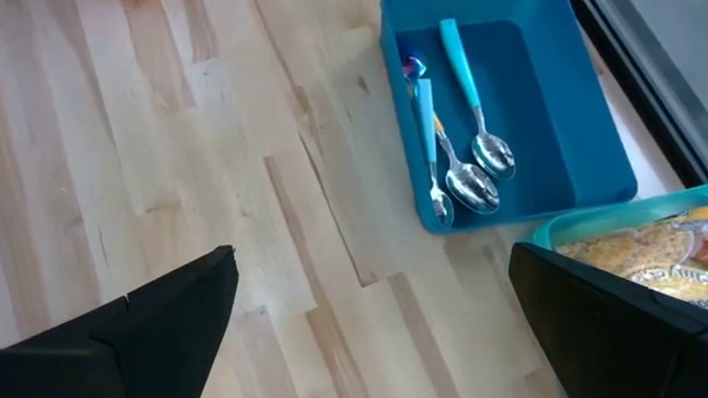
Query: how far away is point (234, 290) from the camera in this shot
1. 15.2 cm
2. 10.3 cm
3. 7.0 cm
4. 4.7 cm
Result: 2
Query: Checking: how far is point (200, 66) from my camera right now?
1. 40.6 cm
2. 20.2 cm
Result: 1
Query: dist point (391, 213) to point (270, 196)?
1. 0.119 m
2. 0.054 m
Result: 1
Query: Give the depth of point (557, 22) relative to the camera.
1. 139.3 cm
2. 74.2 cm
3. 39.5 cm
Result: 3
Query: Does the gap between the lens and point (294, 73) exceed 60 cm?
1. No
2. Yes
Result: 1
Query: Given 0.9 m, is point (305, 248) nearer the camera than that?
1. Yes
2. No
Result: 1
